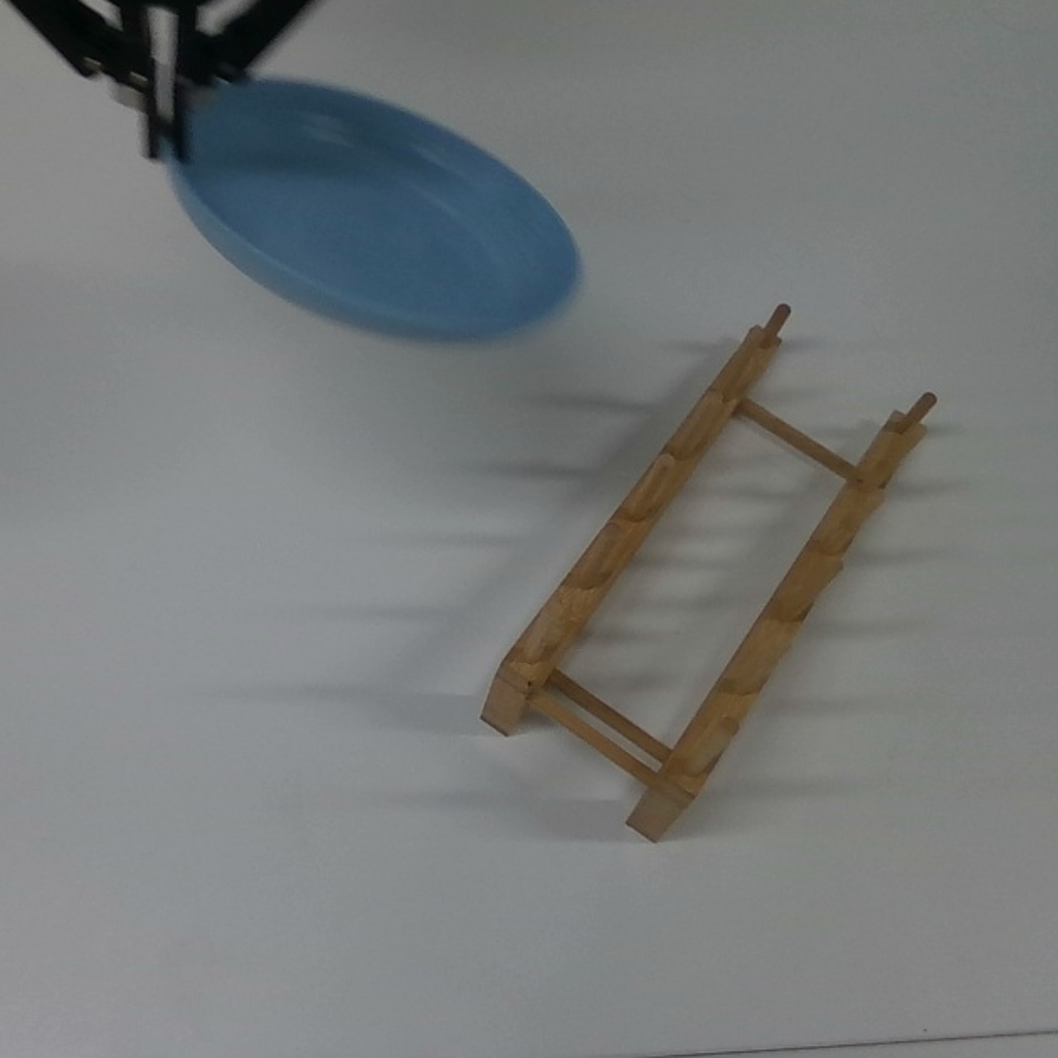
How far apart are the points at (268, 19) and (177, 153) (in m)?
0.076
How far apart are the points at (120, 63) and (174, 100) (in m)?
0.027
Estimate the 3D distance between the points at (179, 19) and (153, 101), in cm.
4.6
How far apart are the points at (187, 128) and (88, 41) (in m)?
0.056
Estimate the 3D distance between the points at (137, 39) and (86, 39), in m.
0.021
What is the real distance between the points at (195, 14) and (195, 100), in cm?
4.7
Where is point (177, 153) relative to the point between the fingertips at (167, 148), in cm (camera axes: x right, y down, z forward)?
0.6, 0.4, -1.1
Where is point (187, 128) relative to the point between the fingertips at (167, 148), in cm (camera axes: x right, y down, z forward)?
1.1, -0.5, -1.7
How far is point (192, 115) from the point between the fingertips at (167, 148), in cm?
2.6
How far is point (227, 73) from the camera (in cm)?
59.8
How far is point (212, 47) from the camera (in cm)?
60.1
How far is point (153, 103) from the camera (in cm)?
61.2
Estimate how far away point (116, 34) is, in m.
0.578
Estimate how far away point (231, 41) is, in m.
0.600
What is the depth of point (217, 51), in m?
0.598
